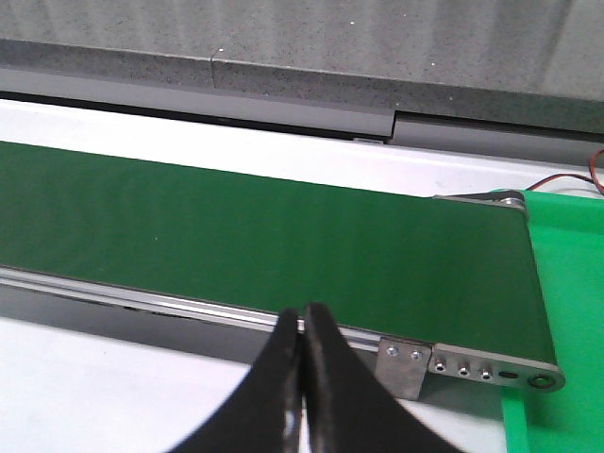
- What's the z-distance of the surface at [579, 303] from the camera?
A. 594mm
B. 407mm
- B
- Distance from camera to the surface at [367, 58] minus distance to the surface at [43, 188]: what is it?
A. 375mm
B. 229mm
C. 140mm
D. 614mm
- C
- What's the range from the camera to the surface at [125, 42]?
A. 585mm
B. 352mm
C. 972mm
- A
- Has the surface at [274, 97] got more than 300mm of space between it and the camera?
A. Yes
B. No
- A
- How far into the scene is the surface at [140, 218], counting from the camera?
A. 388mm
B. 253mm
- A
